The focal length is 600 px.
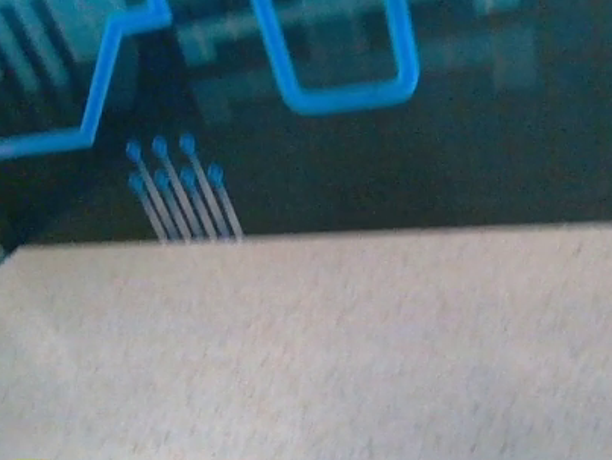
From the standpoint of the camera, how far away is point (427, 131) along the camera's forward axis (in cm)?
54.1

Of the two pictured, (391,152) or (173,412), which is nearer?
(173,412)

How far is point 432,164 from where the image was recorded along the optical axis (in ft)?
1.83

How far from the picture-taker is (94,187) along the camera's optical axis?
2.435ft

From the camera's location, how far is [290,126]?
591 mm

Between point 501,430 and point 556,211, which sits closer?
point 501,430

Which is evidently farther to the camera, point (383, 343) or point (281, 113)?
point (281, 113)

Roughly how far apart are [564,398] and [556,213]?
20.7cm

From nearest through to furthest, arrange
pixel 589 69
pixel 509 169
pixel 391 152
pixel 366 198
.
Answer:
pixel 589 69
pixel 509 169
pixel 391 152
pixel 366 198

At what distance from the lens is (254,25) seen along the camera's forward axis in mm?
544

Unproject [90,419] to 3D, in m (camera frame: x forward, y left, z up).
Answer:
(0.519, 0.188, -0.166)

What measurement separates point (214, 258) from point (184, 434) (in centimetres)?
24.9

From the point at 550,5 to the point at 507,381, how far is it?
11.14 inches

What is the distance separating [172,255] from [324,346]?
0.28 meters

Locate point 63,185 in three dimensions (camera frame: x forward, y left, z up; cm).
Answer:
(76.2, 30.0, 5.4)

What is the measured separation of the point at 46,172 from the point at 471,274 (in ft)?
1.75

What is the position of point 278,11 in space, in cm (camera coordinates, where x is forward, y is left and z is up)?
(52.8, 2.3, 18.8)

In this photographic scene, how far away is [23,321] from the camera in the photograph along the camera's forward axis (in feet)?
2.27

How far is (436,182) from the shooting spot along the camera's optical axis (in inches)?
22.37

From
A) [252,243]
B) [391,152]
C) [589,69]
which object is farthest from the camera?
[252,243]

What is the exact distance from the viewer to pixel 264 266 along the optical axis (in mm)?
641

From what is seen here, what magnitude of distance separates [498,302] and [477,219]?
0.11 m

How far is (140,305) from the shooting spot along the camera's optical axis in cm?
64.8
